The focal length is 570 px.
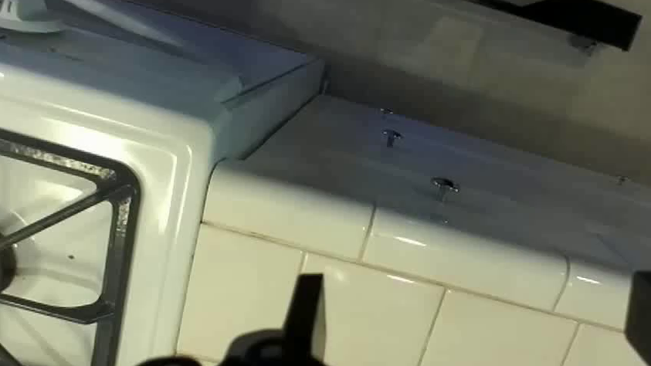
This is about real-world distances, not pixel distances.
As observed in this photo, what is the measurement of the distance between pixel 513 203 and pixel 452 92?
85.1cm

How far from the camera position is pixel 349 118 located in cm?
78.2

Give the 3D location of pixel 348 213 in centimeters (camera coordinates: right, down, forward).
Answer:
(1.8, 2.3, 42.7)

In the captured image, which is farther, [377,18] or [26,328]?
[377,18]

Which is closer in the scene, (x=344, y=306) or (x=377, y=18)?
(x=344, y=306)

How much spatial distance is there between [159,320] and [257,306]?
7.5 cm

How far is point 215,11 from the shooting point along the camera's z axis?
138.4cm

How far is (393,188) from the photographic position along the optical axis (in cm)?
49.8

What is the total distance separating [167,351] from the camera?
1.481 ft

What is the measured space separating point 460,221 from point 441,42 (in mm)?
978

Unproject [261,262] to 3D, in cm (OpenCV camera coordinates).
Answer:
(-4.8, 6.1, 43.6)

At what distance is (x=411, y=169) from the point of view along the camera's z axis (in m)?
0.588

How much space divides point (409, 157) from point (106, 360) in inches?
14.61

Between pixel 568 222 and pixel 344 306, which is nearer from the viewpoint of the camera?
pixel 344 306

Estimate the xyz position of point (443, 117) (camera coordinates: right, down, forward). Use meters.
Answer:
(0.292, -0.160, 1.390)

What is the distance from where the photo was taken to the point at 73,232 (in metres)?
0.429

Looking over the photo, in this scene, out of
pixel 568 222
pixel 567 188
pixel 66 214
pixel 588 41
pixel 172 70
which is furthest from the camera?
pixel 588 41

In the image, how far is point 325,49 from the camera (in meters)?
1.378

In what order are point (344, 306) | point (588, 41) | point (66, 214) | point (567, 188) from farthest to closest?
1. point (588, 41)
2. point (567, 188)
3. point (344, 306)
4. point (66, 214)

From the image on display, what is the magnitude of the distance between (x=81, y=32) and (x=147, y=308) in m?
0.255

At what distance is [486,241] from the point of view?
429 millimetres

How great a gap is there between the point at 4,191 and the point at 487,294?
36.1cm

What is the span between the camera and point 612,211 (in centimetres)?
65.4
